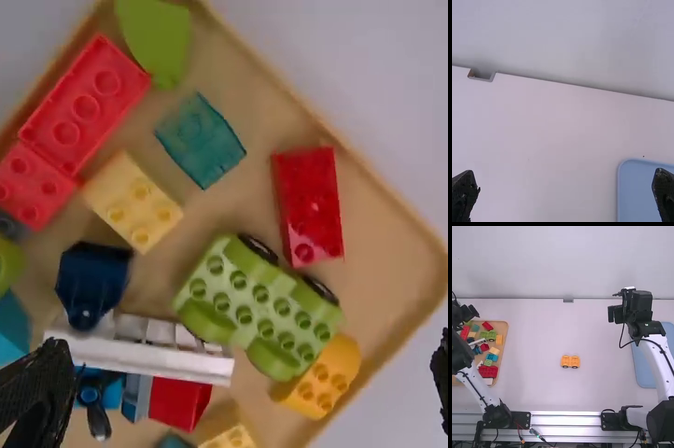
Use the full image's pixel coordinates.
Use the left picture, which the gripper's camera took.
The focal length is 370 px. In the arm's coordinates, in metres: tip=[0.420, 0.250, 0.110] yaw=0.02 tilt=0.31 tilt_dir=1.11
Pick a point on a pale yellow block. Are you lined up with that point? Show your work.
Pale yellow block: pixel (134, 202)
Where the gripper would land: (219, 255)
Offset right in the picture ~ -0.043 m
Offset up in the picture ~ 0.030 m
Picture right, in the arm's axes = (cos(yaw), sin(yaw)) = (cos(0.02), sin(0.02)) = (1.000, 0.020)
Picture up, in the arm's axes = (-sin(yaw), cos(yaw)) = (-0.020, 1.000)
Move = offset right * picture right + offset up * picture up = -0.043 * (1.000, 0.020) + 0.030 * (-0.020, 1.000) = (-0.044, 0.029) m
Target = tip + move = (0.420, 0.250) + (-0.044, 0.029) = (0.376, 0.279) m
Length of the move = sqrt((-0.044)**2 + 0.029**2) = 0.053 m
Lined up (within 0.02 m)? 0.053 >= 0.02, so no
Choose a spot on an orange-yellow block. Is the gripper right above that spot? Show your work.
Orange-yellow block: pixel (322, 378)
Where the gripper would land: (219, 255)
Offset right in the picture ~ 0.065 m
Offset up in the picture ~ -0.087 m
Picture right, in the arm's axes = (cos(yaw), sin(yaw)) = (cos(0.02), sin(0.02)) = (1.000, 0.020)
Picture up, in the arm's axes = (-sin(yaw), cos(yaw)) = (-0.020, 1.000)
Move = offset right * picture right + offset up * picture up = 0.065 * (1.000, 0.020) + (-0.087) * (-0.020, 1.000) = (0.067, -0.086) m
Target = tip + move = (0.420, 0.250) + (0.067, -0.086) = (0.487, 0.164) m
Length of the move = sqrt(0.067**2 + (-0.086)**2) = 0.109 m
Lined up (within 0.02 m)? 0.109 >= 0.02, so no
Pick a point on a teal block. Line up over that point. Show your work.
Teal block: pixel (200, 140)
Where the gripper would land: (219, 255)
Offset right in the picture ~ -0.008 m
Offset up in the picture ~ 0.061 m
Picture right, in the arm's axes = (cos(yaw), sin(yaw)) = (cos(0.02), sin(0.02)) = (1.000, 0.020)
Picture up, in the arm's axes = (-sin(yaw), cos(yaw)) = (-0.020, 1.000)
Move = offset right * picture right + offset up * picture up = -0.008 * (1.000, 0.020) + 0.061 * (-0.020, 1.000) = (-0.009, 0.061) m
Target = tip + move = (0.420, 0.250) + (-0.009, 0.061) = (0.411, 0.311) m
Length of the move = sqrt((-0.009)**2 + 0.061**2) = 0.062 m
Lined up before the move (within 0.02 m)? 0.062 >= 0.02, so no
